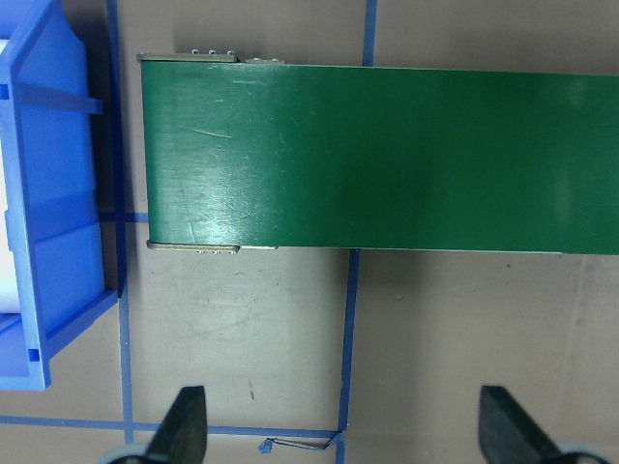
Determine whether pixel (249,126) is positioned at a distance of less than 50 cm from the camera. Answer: Yes.
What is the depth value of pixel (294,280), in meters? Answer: About 0.468 m.
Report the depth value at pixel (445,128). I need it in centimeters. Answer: About 36.8 cm.
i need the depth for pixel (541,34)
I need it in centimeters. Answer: About 41.8 cm.
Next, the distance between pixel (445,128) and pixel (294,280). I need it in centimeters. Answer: About 21.2 cm.
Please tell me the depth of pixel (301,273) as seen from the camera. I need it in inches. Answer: About 18.4 in.
